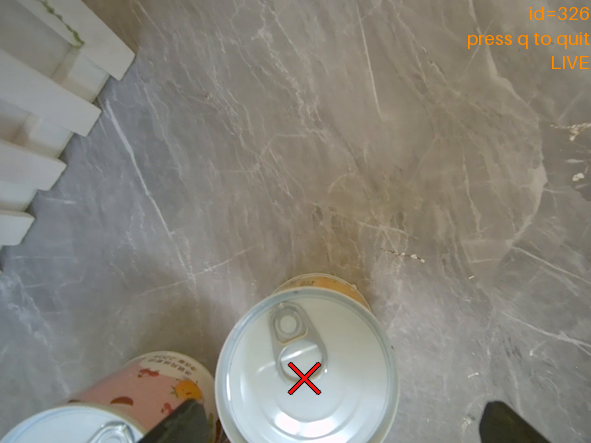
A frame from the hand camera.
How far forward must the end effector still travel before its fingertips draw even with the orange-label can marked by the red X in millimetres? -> Around 24 mm to go.
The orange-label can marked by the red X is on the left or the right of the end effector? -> From what I can see, left.
